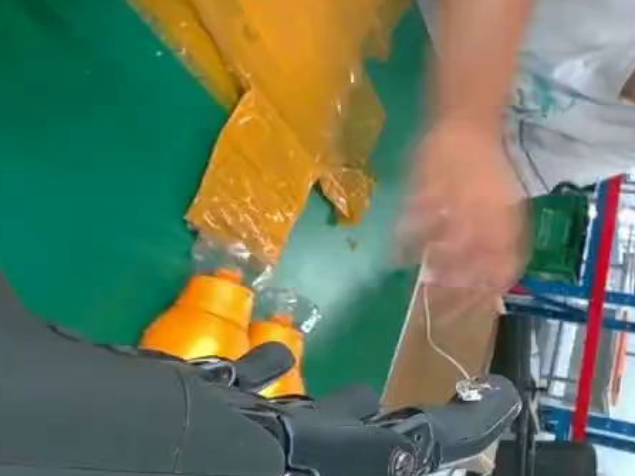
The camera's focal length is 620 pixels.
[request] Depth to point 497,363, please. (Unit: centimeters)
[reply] 82.2 centimeters.
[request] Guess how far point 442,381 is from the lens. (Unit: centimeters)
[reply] 80.1 centimeters.
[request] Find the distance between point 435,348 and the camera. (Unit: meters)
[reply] 0.827 meters.
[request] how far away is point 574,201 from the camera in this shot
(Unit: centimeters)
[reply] 275.4 centimeters.
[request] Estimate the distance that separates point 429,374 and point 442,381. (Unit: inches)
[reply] 0.8 inches.
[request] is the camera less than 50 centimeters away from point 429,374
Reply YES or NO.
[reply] NO.
